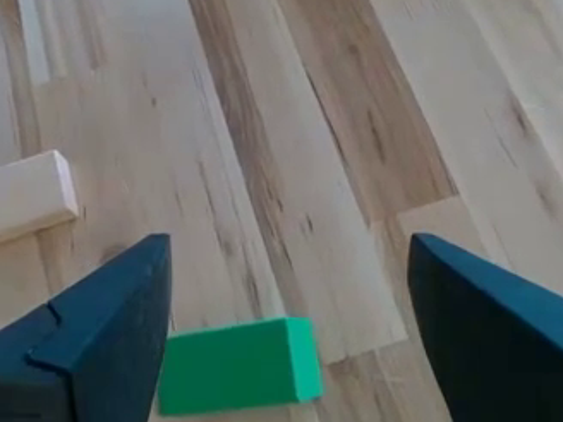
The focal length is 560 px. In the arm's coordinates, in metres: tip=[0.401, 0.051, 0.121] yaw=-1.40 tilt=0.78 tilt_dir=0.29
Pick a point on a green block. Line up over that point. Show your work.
Green block: at (242, 366)
Where the gripper would land: (307, 329)
Offset right in the image ≈ -0.025 m
Offset up in the image ≈ -0.014 m
Image right, in the arm's axes = (cos(yaw), sin(yaw)) = (cos(-1.40), sin(-1.40)) = (0.170, -0.985)
Image up, in the arm's axes = (-sin(yaw), cos(yaw)) = (0.985, 0.170)
Move = offset right * image right + offset up * image up = -0.025 * (0.170, -0.985) + (-0.014) * (0.985, 0.170) = (-0.018, 0.022) m
Goal = tip + move = (0.401, 0.051) + (-0.018, 0.022) = (0.383, 0.073) m
Distance to move = sqrt((-0.018)^2 + 0.022^2) = 0.028 m
Lined up before moving (within 0.02 m)? 0.028 >= 0.02, so no
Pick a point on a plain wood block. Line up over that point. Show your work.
Plain wood block: at (11, 201)
Where the gripper would land: (307, 329)
Offset right in the image ≈ -0.128 m
Offset up in the image ≈ 0.053 m
Image right, in the arm's axes = (cos(yaw), sin(yaw)) = (cos(-1.40), sin(-1.40)) = (0.170, -0.985)
Image up, in the arm's axes = (-sin(yaw), cos(yaw)) = (0.985, 0.170)
Move = offset right * image right + offset up * image up = -0.128 * (0.170, -0.985) + 0.053 * (0.985, 0.170) = (0.030, 0.135) m
Goal = tip + move = (0.401, 0.051) + (0.030, 0.135) = (0.431, 0.186) m
Distance to move = sqrt(0.030^2 + 0.135^2) = 0.138 m
Lined up before moving (within 0.02 m)? 0.138 >= 0.02, so no
